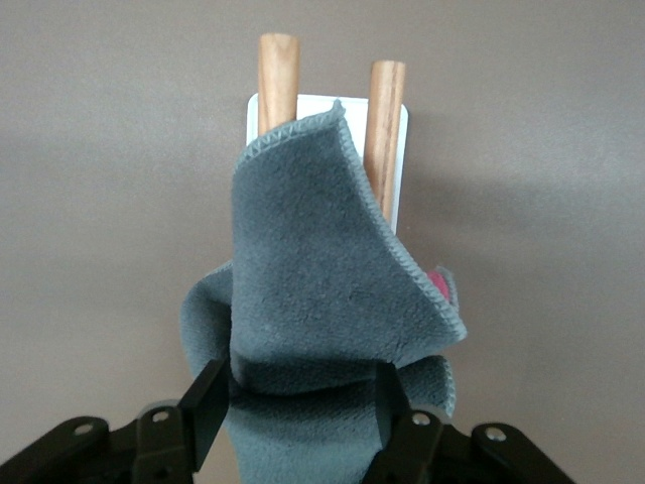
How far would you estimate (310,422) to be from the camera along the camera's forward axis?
0.494ft

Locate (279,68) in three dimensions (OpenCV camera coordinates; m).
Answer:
(-0.017, -0.064, 0.141)

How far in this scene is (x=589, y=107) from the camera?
26.7 centimetres

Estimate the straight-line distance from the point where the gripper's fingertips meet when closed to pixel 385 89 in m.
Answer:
0.13

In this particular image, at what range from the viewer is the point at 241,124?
0.27 meters

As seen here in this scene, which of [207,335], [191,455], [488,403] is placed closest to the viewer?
[191,455]

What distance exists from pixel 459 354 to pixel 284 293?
0.701 feet

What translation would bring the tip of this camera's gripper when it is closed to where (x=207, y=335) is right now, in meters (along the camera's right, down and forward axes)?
(-0.051, -0.017, 0.036)

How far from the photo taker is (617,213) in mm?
282

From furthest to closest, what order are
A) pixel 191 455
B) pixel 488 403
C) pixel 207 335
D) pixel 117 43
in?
pixel 488 403 > pixel 117 43 > pixel 207 335 > pixel 191 455

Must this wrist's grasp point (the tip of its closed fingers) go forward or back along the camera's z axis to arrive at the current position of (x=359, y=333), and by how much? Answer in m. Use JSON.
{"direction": "back", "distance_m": 0.022}

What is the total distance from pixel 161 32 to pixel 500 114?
23.5 cm

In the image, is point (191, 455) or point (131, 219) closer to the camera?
point (191, 455)

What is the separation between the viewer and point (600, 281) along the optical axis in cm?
29.2

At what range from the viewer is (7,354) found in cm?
30.3

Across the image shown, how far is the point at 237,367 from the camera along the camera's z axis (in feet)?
0.51

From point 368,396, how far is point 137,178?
0.729 feet

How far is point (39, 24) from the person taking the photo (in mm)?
255

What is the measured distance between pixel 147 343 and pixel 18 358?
0.10 metres

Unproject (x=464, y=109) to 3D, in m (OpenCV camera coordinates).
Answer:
(0.095, -0.094, 0.267)

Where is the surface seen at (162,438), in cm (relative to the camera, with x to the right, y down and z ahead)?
(-4.4, 5.2, 10.5)

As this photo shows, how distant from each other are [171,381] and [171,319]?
0.174 feet

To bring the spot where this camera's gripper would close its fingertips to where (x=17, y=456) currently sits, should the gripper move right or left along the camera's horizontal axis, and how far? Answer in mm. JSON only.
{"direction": "left", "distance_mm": 67}

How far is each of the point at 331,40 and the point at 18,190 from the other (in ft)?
0.80

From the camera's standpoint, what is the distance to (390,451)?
0.10m
